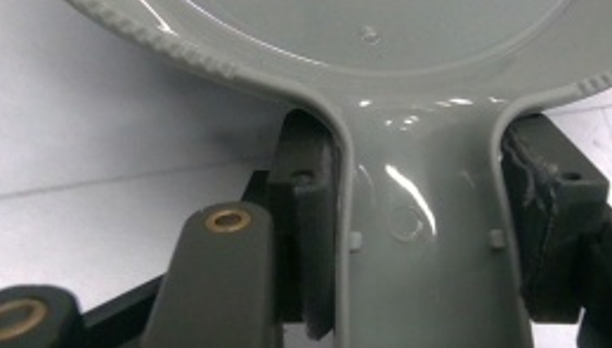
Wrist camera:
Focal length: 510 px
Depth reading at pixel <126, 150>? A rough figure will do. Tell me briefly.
Around 127 millimetres.
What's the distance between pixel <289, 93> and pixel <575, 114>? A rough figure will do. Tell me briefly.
93 millimetres or so.
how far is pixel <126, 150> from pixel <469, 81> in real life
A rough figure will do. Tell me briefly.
~81 millimetres
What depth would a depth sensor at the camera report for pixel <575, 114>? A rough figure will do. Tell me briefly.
Roughly 141 millimetres from the viewpoint.
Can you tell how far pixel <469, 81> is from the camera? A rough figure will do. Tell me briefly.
114 millimetres, roughly.
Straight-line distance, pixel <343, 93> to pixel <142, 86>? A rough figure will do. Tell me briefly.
The distance is about 52 millimetres.
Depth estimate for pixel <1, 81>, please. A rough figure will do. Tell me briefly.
That's 130 millimetres.
